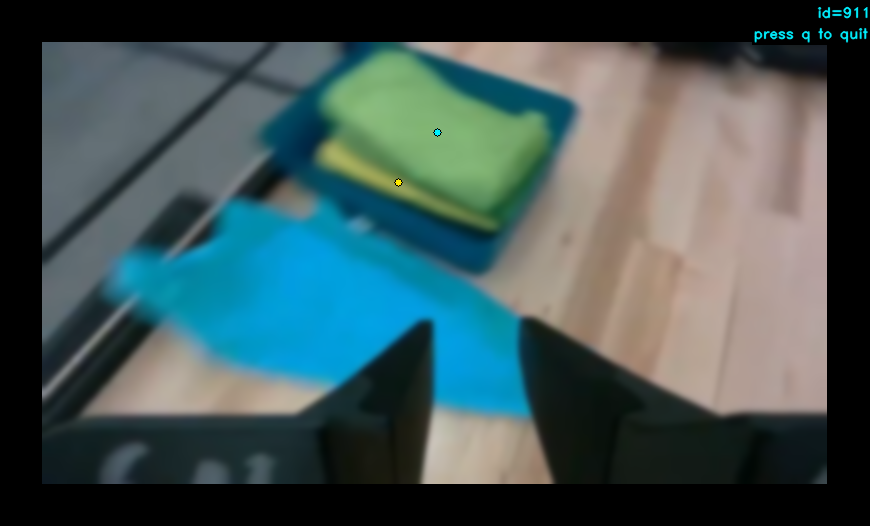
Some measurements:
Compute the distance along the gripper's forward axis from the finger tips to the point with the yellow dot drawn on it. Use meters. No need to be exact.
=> 0.30
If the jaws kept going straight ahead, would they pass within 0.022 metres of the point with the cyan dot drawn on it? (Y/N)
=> N
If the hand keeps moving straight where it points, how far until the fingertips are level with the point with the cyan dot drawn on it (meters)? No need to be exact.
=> 0.28
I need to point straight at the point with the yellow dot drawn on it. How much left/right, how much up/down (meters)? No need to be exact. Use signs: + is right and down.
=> [-0.05, 0.00]
